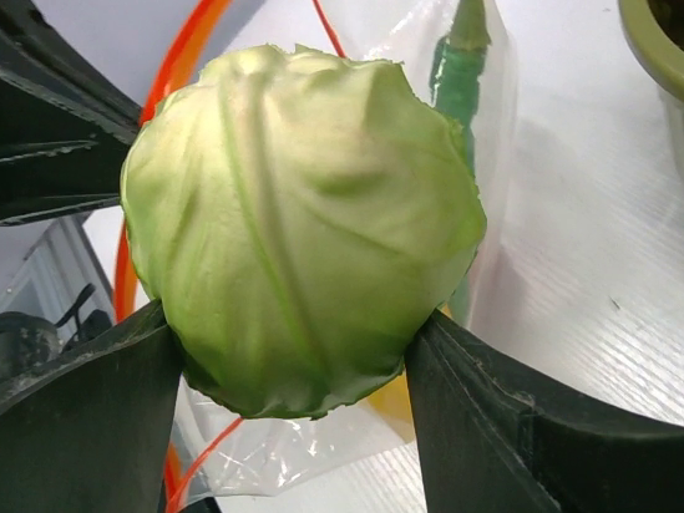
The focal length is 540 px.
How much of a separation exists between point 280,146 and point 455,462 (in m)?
0.070

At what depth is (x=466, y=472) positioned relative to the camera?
0.096 metres

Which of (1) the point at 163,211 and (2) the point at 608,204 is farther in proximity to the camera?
(2) the point at 608,204

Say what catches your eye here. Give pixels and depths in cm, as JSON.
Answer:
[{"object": "cabbage", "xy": [303, 217], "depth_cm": 10.8}]

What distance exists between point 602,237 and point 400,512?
0.216m

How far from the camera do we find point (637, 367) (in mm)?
314

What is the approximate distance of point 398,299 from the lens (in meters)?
0.115

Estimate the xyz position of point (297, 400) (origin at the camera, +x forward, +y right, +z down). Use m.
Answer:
(0.123, -0.010, 0.033)

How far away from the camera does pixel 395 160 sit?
4.37 inches

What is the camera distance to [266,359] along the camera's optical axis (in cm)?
11.6

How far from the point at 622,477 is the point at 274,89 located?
0.310ft

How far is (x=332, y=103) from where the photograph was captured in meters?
0.114

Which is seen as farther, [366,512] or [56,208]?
[366,512]

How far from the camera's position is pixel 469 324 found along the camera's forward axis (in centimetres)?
36.9

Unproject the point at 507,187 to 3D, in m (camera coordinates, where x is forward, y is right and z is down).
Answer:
(0.390, 0.117, -0.049)

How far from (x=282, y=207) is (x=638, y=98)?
13.56 inches

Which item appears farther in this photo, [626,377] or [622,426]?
[626,377]

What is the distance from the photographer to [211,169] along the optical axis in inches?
4.36
